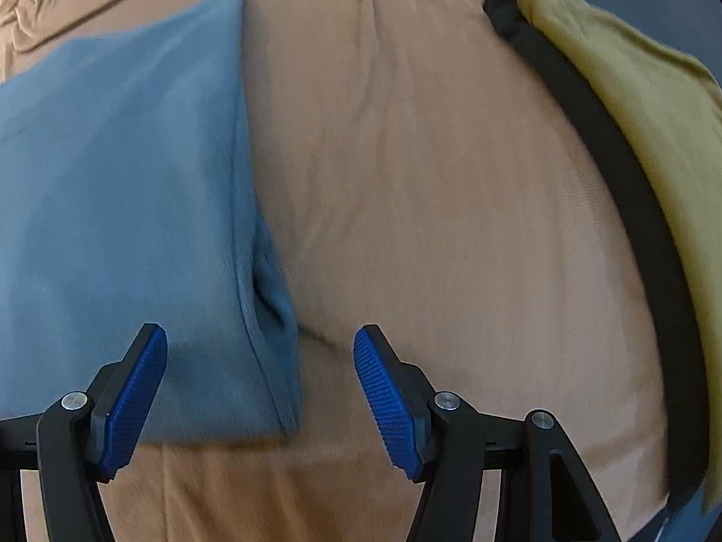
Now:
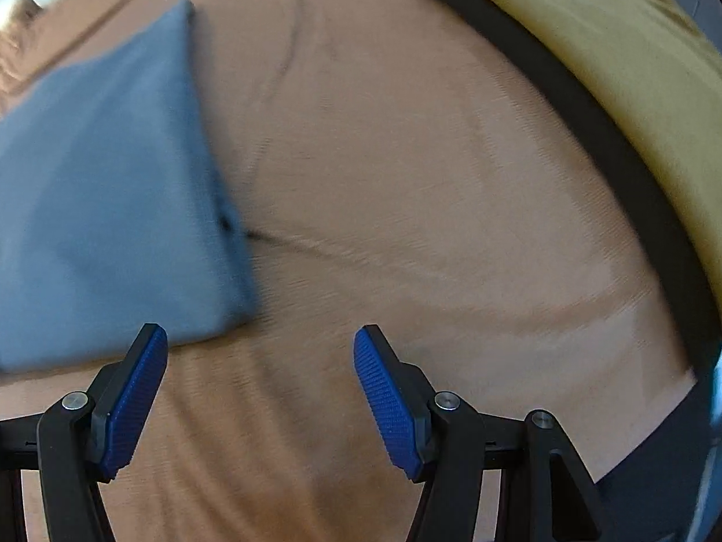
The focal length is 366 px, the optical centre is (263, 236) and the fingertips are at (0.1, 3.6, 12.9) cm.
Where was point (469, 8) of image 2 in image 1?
[568, 89]
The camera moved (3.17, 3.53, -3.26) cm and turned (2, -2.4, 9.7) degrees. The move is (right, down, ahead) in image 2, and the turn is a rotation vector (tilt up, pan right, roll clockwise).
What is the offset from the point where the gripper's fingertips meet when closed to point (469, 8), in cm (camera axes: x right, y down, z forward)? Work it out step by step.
In image 1: (568, 89)
Lens distortion: too large to triangulate
Depth: about 16.9 cm
Right of the camera: about 13.0 cm
Down from the camera: about -14.4 cm
Offset = (right, down, depth) - fingertips = (13.0, -14.4, 16.9) - (0.1, 3.6, 12.9) = (12.9, -18.0, 4.0) cm
Between the fingers? no
